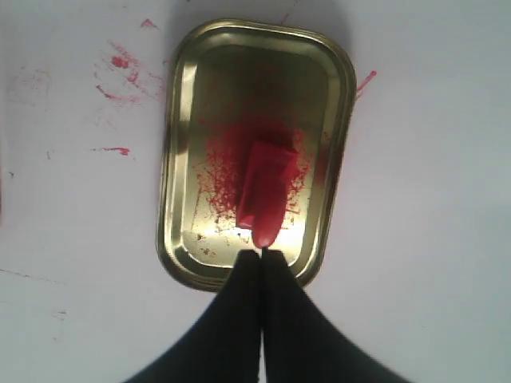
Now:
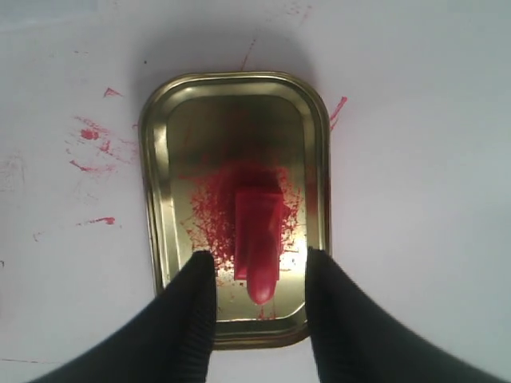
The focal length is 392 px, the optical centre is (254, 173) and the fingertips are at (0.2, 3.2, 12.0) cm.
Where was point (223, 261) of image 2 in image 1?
[225, 209]
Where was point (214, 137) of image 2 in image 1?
[240, 88]
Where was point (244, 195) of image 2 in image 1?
[260, 148]
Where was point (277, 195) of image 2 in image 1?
[292, 155]
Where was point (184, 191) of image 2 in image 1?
[202, 135]
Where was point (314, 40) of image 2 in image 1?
[357, 8]
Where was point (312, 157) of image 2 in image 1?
[331, 124]
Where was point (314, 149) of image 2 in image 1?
[334, 117]
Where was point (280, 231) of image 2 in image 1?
[287, 190]
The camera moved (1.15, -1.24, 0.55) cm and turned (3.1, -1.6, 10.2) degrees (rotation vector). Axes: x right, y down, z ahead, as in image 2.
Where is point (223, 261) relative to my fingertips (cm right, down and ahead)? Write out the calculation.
In image 1: (225, 209)
Lens distortion: small
With the camera's turn undone = (225, 209) rotated by (-3.1, 1.6, -10.2) degrees = (245, 234)
Disparity in y = 234 - 261 = -27 px
Pixels from centre = 234 - 173 = 61 px
Depth = (focal length · move down - pixels from centre · move ahead) / disparity = (392 · (-1.24) - 61 · 0.55) / (-27) = (-486.08 - 33.55) / (-27) = -519.63 / (-27) = 19.2 cm
Right of the camera = (x - centre x) · depth / focal length = (223 - 254) · 19.2 / 392 = -1.5 cm
Down from the camera = (y - centre y) · depth / focal length = (261 - 173) · 19.2 / 392 = 4.3 cm
Offset = (right, down, depth) - fingertips = (-1.5, 4.3, 19.2) - (0.2, 3.2, 12.0) = (-1.7, 1.1, 7.2) cm
Is that point where the fingertips would close? no
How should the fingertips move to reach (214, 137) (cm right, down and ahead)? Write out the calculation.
In image 1: (240, 88)
Lens distortion: small
With the camera's turn undone = (240, 88) rotated by (-3.1, 1.6, -10.2) degrees = (238, 113)
Disparity in x = 238 - 214 = 24 px
Pixels from centre = 238 - 254 = -16 px
Depth = (focal length · move right - pixels from centre · move ahead) / disparity = (392 · 1.15 - (-16) · 0.55) / 24 = (450.8 - (-8.8)) / 24 = 459.6 / 24 = 19.2 cm
Right of the camera = (x - centre x) · depth / focal length = (214 - 254) · 19.2 / 392 = -2.0 cm
Down from the camera = (y - centre y) · depth / focal length = (137 - 173) · 19.2 / 392 = -1.8 cm
Offset = (right, down, depth) - fingertips = (-2.0, -1.8, 19.2) - (0.2, 3.2, 12.0) = (-2.2, -5.0, 7.2) cm
Is that point where the fingertips would close? no
